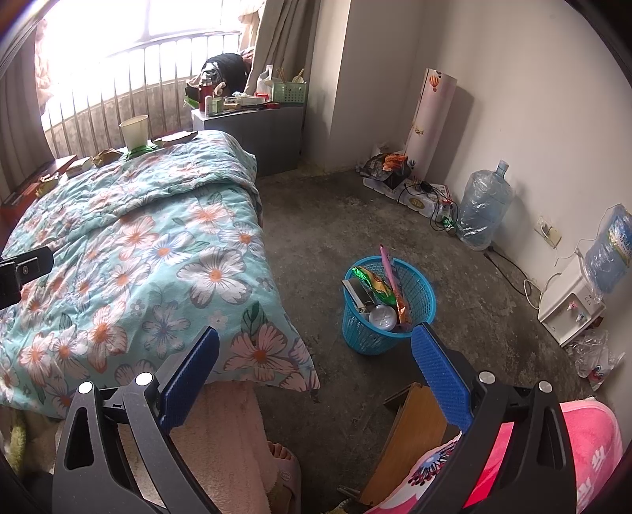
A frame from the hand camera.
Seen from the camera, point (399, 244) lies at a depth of one hundred seven centimetres.
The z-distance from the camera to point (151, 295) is nineteen centimetres.
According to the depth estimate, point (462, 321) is eighty centimetres from the camera.
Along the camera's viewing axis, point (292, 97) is one hundred thirteen centimetres out.
